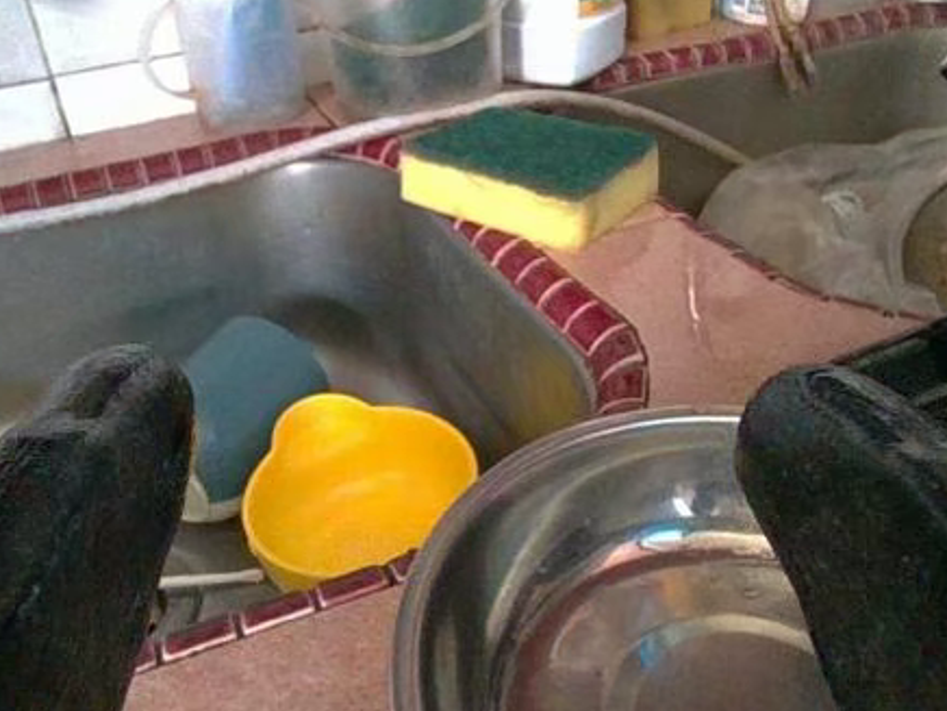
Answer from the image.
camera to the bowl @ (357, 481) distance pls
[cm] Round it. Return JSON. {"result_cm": 45}
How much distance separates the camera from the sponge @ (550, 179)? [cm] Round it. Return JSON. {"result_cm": 37}
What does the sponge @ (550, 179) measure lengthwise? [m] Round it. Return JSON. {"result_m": 0.11}
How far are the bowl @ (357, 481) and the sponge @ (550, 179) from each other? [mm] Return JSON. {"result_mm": 183}
